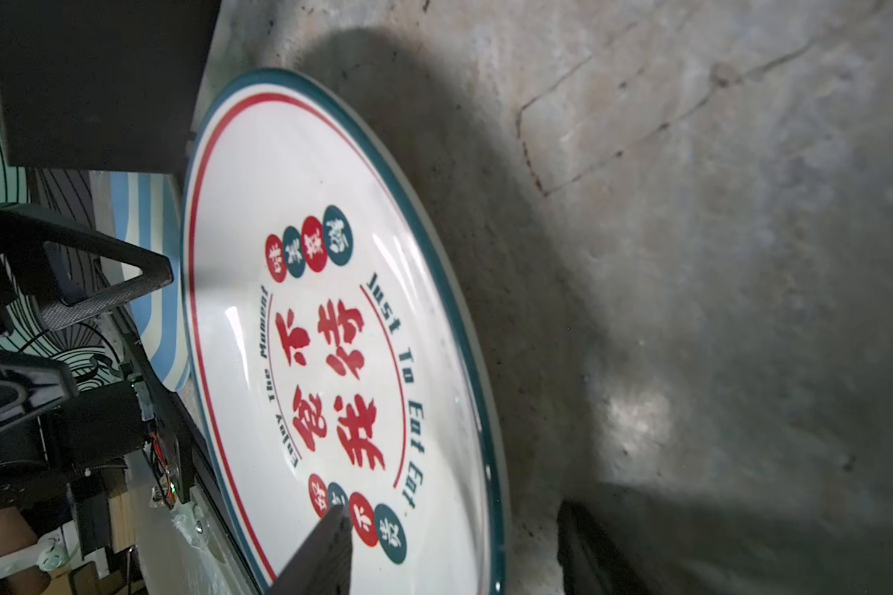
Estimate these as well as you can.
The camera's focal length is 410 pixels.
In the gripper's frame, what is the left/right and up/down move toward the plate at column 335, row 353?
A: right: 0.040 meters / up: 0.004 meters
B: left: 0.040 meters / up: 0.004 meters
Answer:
B
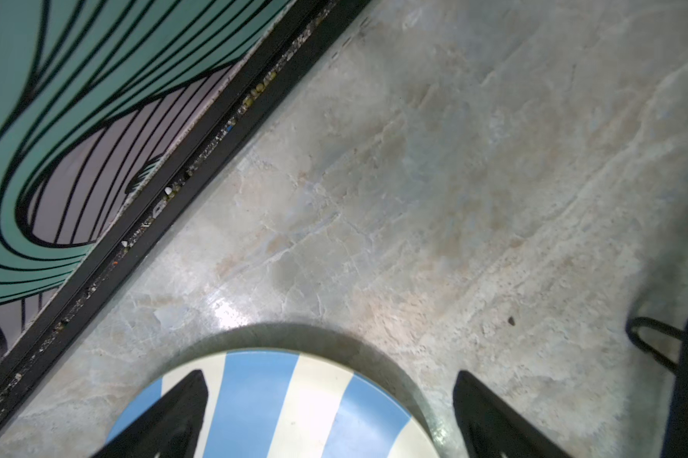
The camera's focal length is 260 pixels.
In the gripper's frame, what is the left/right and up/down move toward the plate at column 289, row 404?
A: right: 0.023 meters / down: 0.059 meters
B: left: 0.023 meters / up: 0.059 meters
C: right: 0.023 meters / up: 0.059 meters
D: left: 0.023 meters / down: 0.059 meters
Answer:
D
